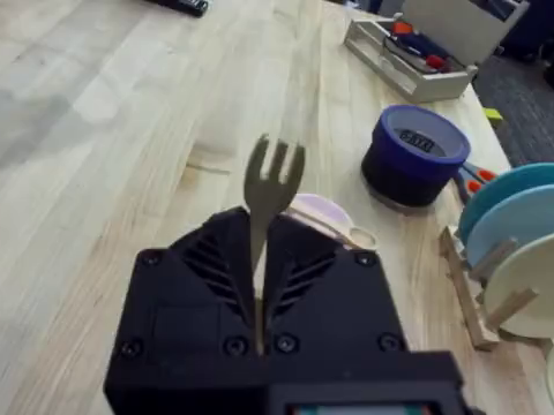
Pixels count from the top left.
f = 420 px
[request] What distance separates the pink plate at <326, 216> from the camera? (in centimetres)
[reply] 41 centimetres.
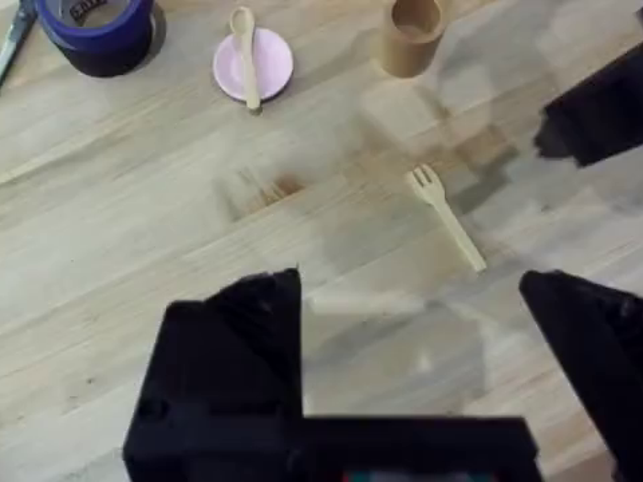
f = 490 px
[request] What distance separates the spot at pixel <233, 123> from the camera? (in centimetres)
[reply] 48 centimetres.
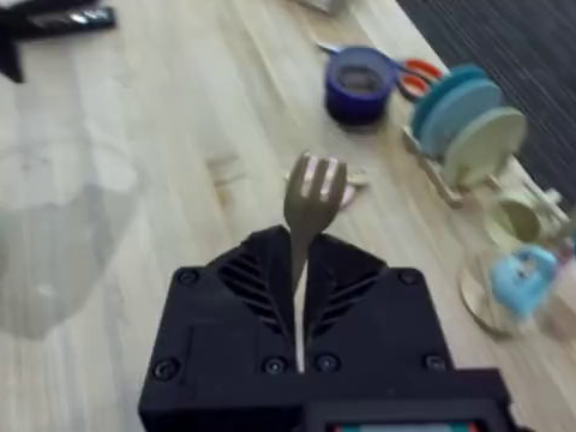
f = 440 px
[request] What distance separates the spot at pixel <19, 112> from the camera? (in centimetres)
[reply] 63 centimetres.
